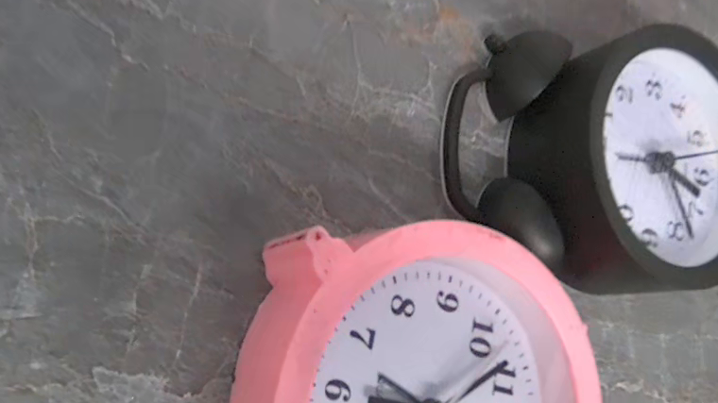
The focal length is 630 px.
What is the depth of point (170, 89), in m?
0.190
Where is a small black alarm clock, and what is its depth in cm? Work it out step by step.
Location: (633, 188)
Edges: (600, 47), (611, 292)
Size in pixels = sqrt((611 - 600)^2 + (292 - 47)^2) = 245 px
Physical size ≈ 8.0 cm
Depth = focal length * physical size / size in pixels = 630 * 8.0 / 245 = 20.6 cm
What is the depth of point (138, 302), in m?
0.181
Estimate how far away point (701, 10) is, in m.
0.285
